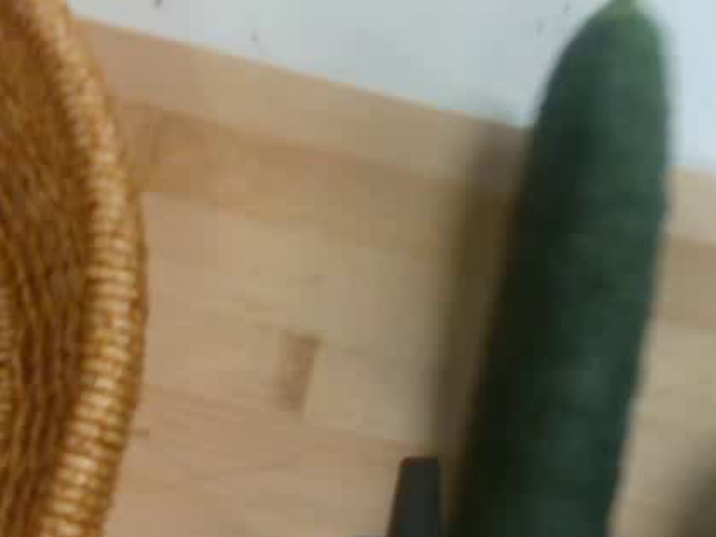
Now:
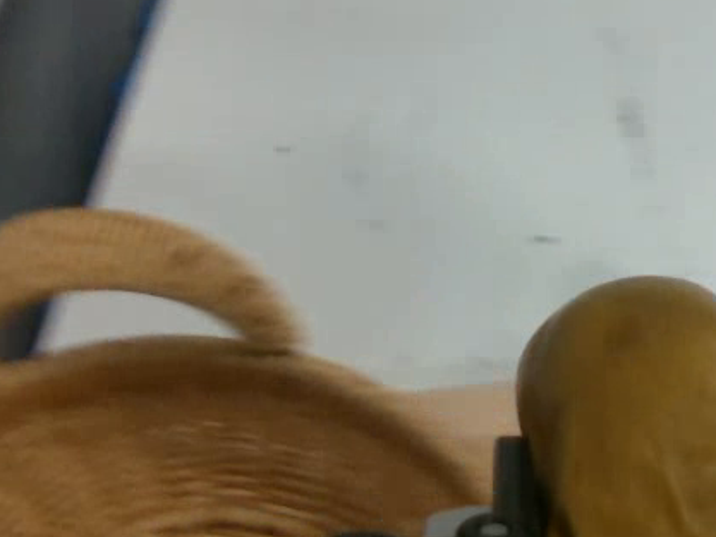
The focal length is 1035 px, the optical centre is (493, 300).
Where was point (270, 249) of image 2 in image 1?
out of view
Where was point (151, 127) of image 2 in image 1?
out of view
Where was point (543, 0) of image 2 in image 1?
out of view
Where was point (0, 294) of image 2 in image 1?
out of view
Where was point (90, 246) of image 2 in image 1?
out of view
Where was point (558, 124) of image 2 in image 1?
out of view
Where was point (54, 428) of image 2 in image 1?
out of view
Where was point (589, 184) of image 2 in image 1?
out of view
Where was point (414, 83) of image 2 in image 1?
out of view
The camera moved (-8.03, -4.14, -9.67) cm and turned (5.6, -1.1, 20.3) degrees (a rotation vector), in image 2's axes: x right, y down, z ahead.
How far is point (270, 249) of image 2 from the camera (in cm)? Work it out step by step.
Match in image 1: out of view, so can't triangulate
Estimated depth ≈ 42.5 cm
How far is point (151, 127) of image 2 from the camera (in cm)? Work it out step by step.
Match in image 1: out of view, so can't triangulate
Estimated depth ≈ 45.1 cm
